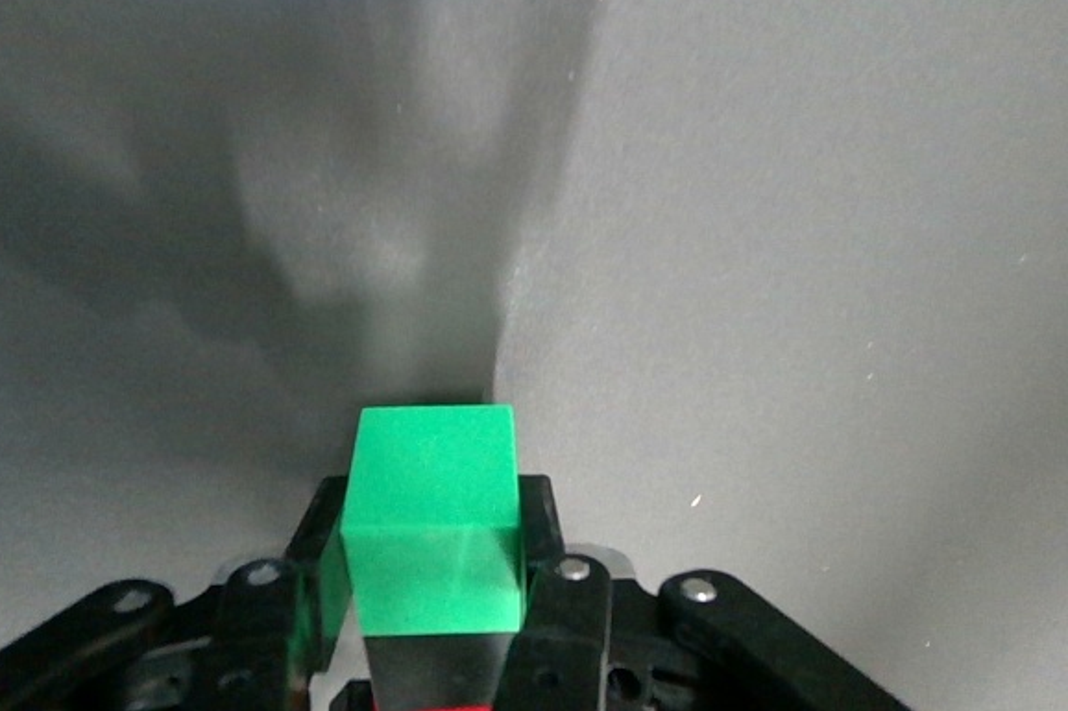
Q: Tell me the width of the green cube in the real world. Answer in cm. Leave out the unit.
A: 3.4
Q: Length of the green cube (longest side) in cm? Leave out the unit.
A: 4.7
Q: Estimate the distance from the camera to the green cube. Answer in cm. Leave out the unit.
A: 13.7
